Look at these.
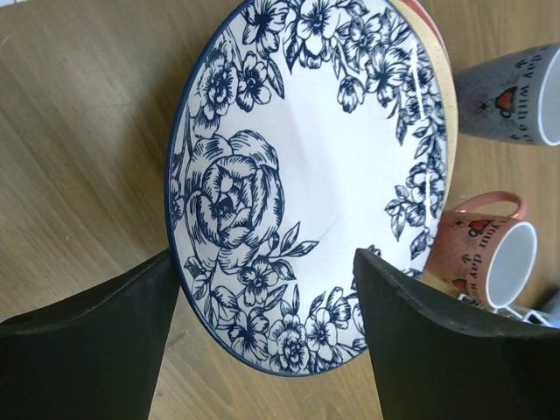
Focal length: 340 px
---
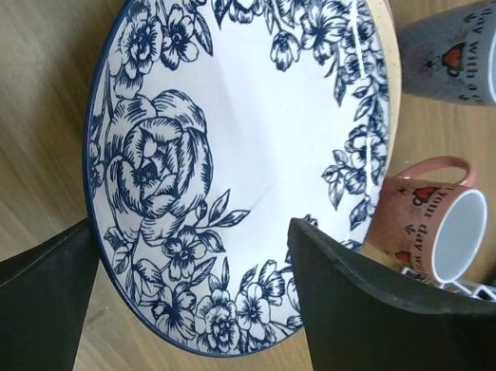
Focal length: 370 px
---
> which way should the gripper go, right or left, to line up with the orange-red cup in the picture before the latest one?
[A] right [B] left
[A]
